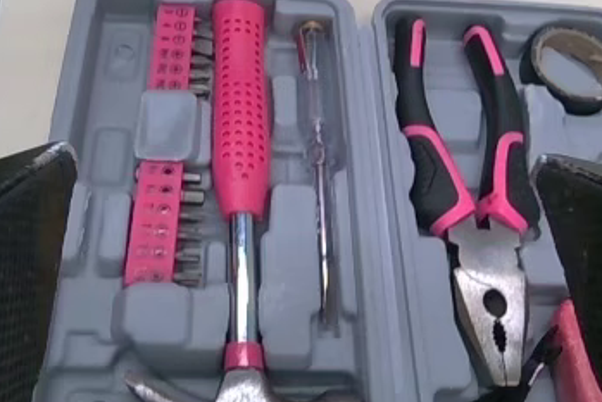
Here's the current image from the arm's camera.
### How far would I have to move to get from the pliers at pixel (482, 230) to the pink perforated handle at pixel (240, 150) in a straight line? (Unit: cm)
About 9.2 cm

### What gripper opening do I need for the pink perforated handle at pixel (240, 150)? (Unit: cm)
About 2.0 cm

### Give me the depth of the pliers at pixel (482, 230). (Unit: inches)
About 9.6 in

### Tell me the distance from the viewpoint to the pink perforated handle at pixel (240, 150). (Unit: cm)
About 24.8 cm

